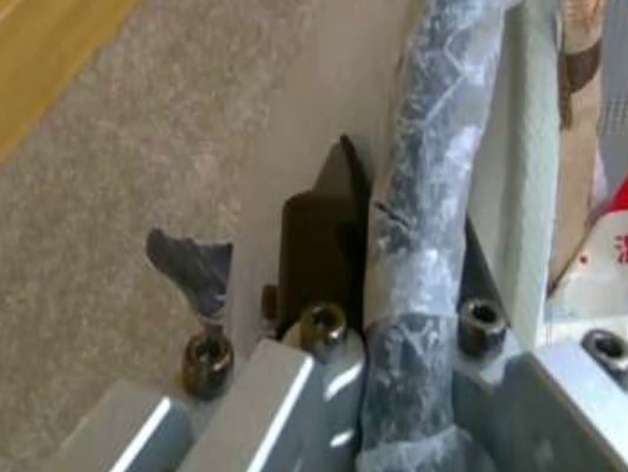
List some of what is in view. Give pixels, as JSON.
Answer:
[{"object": "wooden stick", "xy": [581, 101]}]

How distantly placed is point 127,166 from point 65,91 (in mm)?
67

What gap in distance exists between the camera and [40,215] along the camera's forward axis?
39.4 cm

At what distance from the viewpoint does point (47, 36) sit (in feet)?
1.260

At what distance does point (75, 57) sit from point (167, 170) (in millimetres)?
95

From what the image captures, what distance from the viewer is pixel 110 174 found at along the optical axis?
414 mm

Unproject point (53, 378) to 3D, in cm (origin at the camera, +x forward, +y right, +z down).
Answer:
(36.3, -16.3, 6.7)

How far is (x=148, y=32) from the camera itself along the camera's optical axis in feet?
1.506

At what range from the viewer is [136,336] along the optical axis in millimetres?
382

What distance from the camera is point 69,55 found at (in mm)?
415

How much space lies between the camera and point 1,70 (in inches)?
14.15

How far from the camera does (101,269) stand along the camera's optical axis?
39.1cm

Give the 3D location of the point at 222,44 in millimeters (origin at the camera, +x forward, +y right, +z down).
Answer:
(470, -76, -119)
